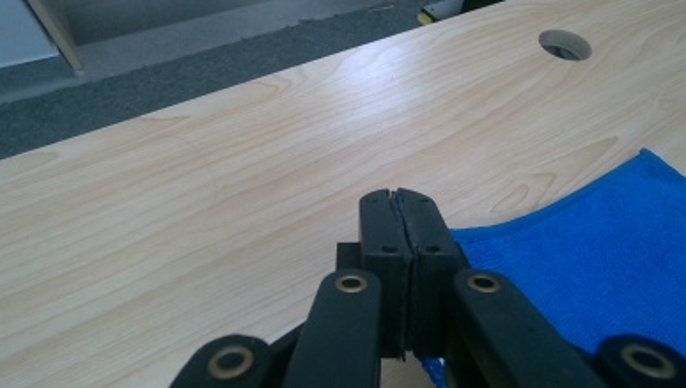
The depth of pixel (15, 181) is 0.242m.
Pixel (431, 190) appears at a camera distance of 0.250m.
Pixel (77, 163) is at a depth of 0.252m.
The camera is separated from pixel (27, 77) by 1.131m.
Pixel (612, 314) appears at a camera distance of 0.203m.
